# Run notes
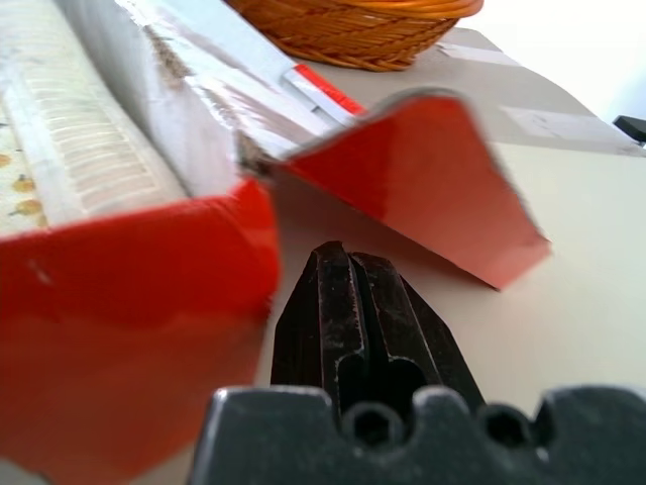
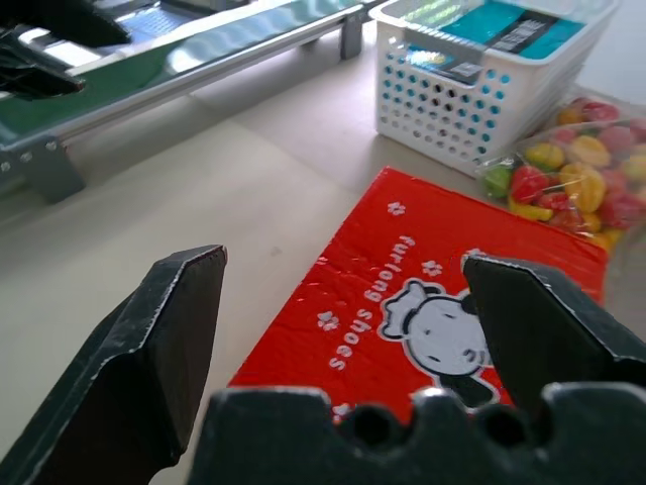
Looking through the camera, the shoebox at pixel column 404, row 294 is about 22.0 cm away.
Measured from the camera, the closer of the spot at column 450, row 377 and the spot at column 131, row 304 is the spot at column 131, row 304.
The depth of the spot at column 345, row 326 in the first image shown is 6.3 cm.
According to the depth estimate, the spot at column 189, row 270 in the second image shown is 7.5 cm from the camera.
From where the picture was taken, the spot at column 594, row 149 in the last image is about 35.1 cm away.
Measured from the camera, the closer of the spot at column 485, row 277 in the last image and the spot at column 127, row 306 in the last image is the spot at column 127, row 306 in the last image.
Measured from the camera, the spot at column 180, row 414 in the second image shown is 6.7 cm away.
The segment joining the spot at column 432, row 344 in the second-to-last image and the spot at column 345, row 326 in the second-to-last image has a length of 1.4 cm.
